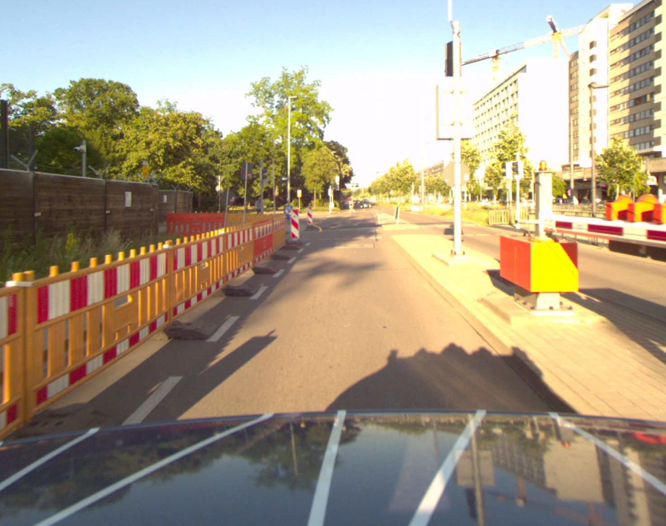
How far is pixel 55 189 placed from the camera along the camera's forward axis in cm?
902

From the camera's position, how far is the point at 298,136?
62758 mm

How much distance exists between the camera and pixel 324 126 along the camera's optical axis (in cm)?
6188

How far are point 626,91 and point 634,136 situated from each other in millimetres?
10041

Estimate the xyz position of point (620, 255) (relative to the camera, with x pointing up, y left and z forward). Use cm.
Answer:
(6, -228, 322)

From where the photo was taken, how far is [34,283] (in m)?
7.79

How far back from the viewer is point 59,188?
9.13m

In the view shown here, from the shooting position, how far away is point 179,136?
28596mm

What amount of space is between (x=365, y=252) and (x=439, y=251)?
7.84ft

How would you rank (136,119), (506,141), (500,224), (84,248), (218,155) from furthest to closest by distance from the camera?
(136,119)
(218,155)
(506,141)
(500,224)
(84,248)

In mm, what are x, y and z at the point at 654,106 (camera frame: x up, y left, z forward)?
(26524, -54948, 65696)

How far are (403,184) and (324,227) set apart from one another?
36396 millimetres

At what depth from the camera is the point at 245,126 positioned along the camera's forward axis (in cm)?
5670

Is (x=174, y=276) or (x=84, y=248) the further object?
(x=84, y=248)

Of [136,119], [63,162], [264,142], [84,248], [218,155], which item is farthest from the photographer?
[136,119]

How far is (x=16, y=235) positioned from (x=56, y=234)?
108cm

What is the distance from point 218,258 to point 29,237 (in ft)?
14.6

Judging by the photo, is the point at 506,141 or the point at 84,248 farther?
the point at 506,141

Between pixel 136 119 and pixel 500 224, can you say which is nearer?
pixel 500 224

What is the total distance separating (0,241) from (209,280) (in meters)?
4.39

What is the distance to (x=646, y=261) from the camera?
291 centimetres

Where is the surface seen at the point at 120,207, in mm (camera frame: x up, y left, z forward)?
(1576, 5861, 11477)

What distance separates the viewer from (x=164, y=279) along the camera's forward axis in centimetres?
485
